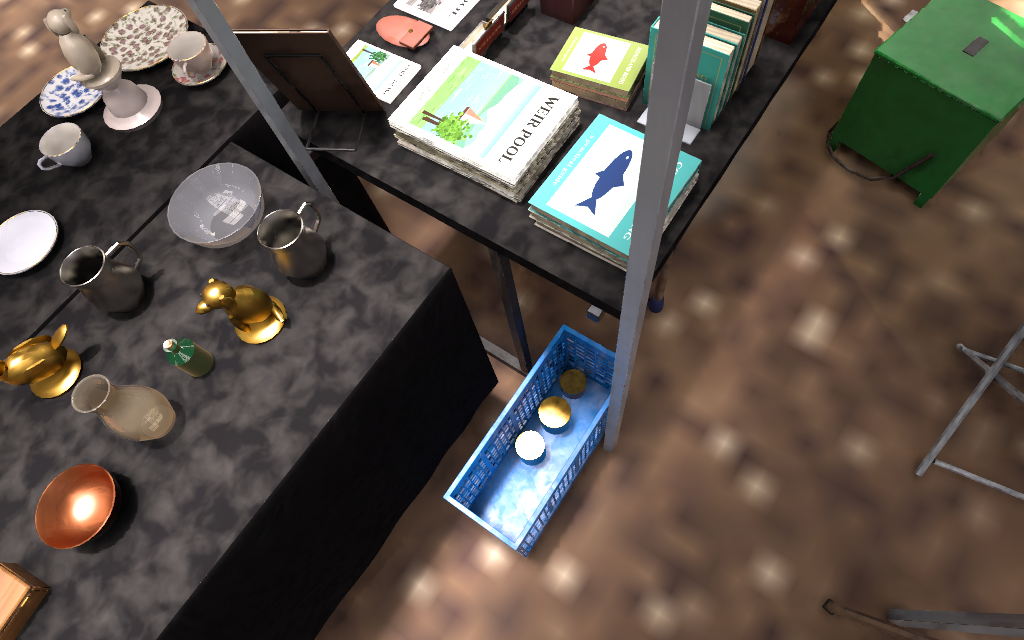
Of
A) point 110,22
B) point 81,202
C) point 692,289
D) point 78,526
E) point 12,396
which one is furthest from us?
point 110,22

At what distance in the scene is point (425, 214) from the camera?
2.007 m

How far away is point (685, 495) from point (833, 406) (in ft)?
1.521

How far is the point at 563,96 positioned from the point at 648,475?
0.979 meters

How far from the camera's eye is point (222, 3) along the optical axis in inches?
100.65

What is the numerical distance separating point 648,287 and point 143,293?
0.869 meters

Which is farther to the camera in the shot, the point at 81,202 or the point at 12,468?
the point at 81,202

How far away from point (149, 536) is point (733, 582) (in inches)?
49.06

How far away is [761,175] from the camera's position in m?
1.932

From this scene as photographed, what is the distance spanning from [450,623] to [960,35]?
6.504 ft

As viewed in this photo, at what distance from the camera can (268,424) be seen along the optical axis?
3.147ft

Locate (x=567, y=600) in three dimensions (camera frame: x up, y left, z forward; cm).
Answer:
(-68.3, -13.5, 149.2)

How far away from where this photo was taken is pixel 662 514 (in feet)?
5.085

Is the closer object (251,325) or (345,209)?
(251,325)

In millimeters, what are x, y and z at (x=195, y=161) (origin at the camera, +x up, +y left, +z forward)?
(311, 621, 1202)

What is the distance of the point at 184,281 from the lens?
108.8 centimetres

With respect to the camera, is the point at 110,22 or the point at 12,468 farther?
the point at 110,22

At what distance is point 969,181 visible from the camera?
184.5cm

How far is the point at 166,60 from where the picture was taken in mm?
1332

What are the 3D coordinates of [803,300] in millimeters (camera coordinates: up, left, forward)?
(56, -830, 1745)

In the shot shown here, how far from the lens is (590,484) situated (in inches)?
62.94

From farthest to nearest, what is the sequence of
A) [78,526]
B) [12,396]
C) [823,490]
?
[823,490] > [12,396] > [78,526]

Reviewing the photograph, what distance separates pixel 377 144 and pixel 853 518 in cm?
140.8
